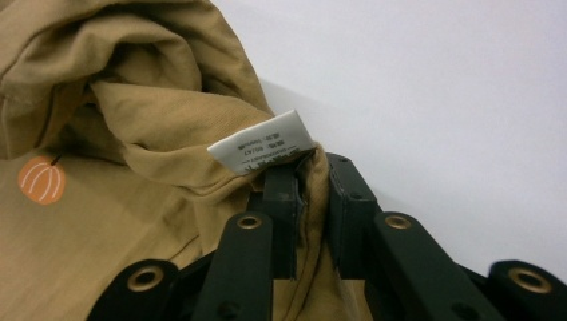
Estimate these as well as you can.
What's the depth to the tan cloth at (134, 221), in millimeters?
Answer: 118 mm
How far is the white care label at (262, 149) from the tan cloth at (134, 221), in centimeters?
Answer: 6.8 cm
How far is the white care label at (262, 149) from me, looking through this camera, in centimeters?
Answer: 8.9 cm
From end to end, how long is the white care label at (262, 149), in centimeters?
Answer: 2.8 cm
